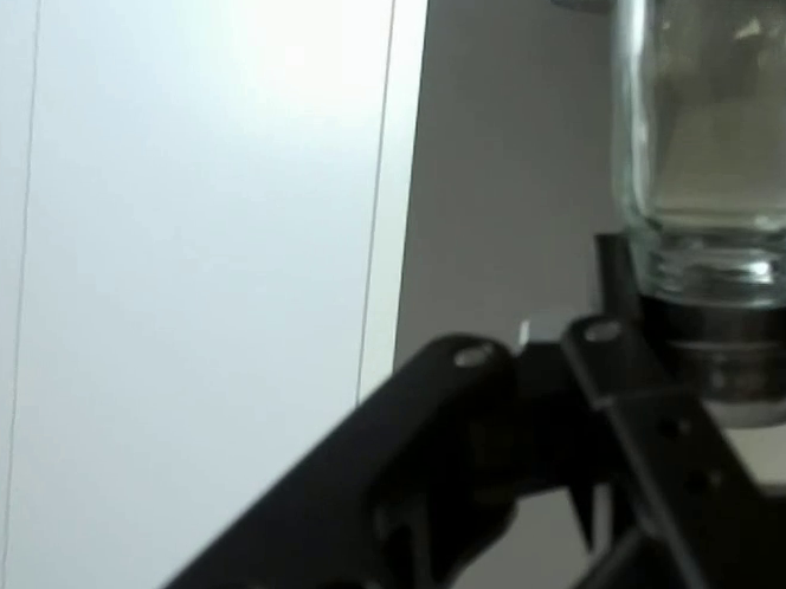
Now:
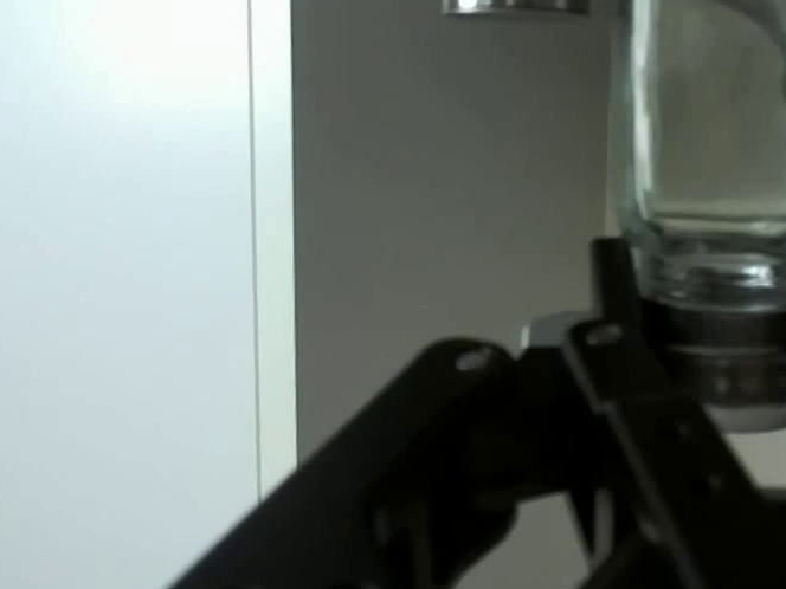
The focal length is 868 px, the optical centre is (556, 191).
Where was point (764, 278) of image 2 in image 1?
moved
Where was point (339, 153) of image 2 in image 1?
[456, 142]
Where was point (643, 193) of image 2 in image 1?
moved
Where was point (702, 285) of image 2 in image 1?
moved
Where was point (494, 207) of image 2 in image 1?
[584, 214]
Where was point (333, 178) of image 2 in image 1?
[449, 162]
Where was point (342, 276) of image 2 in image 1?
[449, 248]
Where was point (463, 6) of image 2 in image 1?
out of view
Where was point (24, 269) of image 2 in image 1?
[188, 228]
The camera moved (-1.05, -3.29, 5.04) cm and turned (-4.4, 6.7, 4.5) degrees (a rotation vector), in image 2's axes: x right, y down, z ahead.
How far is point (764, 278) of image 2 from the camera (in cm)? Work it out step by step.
Match in image 1: it moved, so can't triangulate
Estimated depth ≈ 14.5 cm
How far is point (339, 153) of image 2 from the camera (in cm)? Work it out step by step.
Match in image 1: (456, 142)
Lens distortion: small
Corrected for the turn = (456, 142) rotated by (4.4, -6.7, -4.5) degrees = (344, 85)
Disparity in y = 85 − 153 = -68 px
Pixels from centre = 85 − 191 = -106 px
Depth = (focal length × move down − pixels from centre × move ahead) ÷ disparity = (868 × (-3.29) − (-106) × 5.04) ÷ (-68) = (-2855.72 − (-534.24)) ÷ (-68) = -2321.48 ÷ (-68) = 34.1 cm
